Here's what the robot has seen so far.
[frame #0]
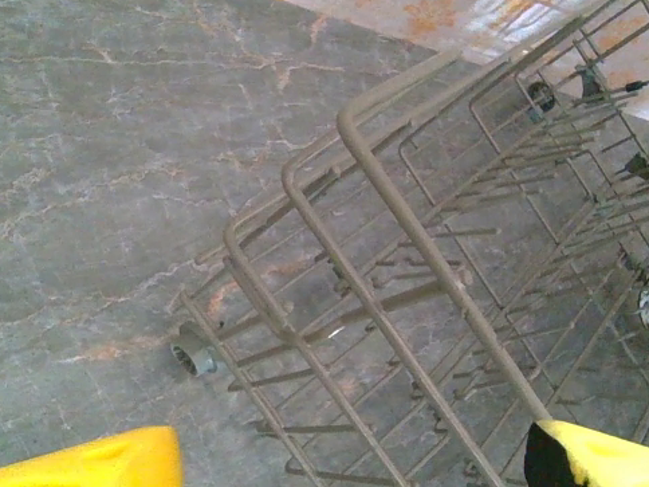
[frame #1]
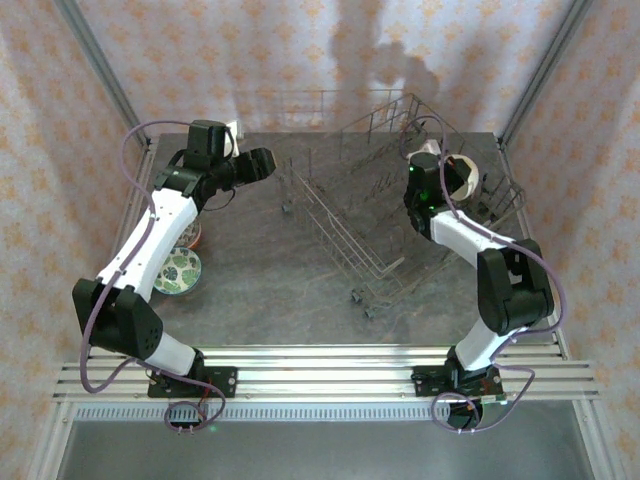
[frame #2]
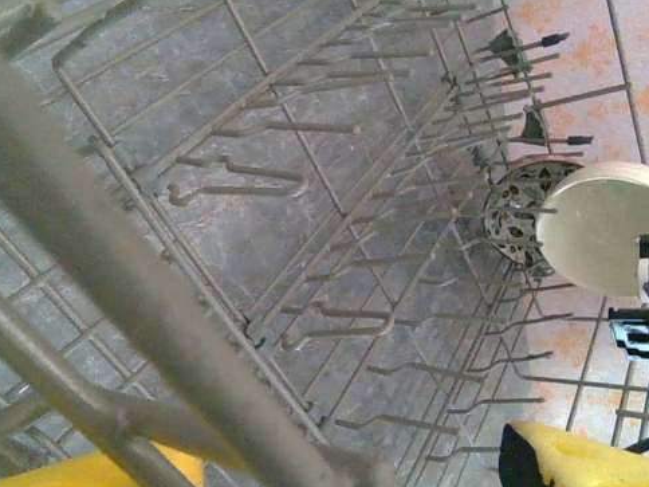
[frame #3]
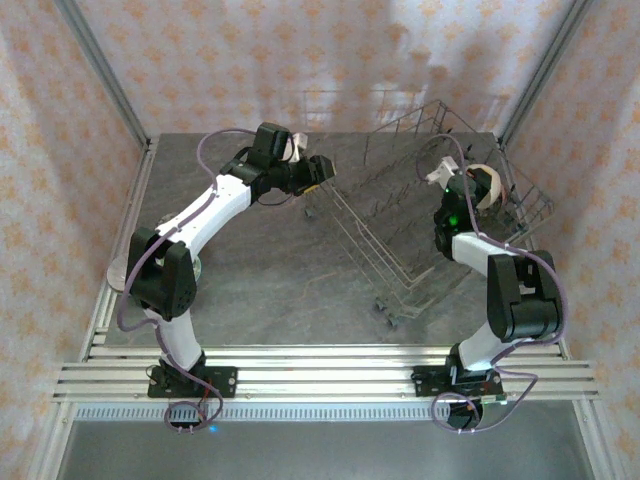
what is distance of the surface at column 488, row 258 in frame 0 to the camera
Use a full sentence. In camera coordinates, the surface at column 488, row 258 in frame 0 has a depth of 19.5 in.
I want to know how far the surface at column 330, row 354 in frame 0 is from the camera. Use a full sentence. From the lens, the surface at column 330, row 354 in frame 0 is about 15.3 in away.
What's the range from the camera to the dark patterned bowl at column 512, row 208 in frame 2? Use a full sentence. The dark patterned bowl at column 512, row 208 in frame 2 sits 18.7 in from the camera.
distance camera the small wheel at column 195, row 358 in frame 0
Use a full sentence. In camera coordinates, the small wheel at column 195, row 358 in frame 0 has a depth of 12.2 in.
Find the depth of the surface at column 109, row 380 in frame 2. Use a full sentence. The camera is separated from the surface at column 109, row 380 in frame 2 by 10.7 in.
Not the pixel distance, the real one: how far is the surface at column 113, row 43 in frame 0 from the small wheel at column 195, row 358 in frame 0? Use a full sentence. Measured in 3D, the distance from the surface at column 113, row 43 in frame 0 to the small wheel at column 195, row 358 in frame 0 is 9.4 in.
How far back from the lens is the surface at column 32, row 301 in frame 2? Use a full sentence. From where the picture was taken, the surface at column 32, row 301 in frame 2 is about 9.8 in away.
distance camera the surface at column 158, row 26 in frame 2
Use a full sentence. The distance from the camera to the surface at column 158, row 26 in frame 2 is 12.1 in.
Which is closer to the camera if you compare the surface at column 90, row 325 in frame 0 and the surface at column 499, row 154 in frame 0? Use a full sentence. Between the surface at column 90, row 325 in frame 0 and the surface at column 499, row 154 in frame 0, the lens is nearest to the surface at column 90, row 325 in frame 0.
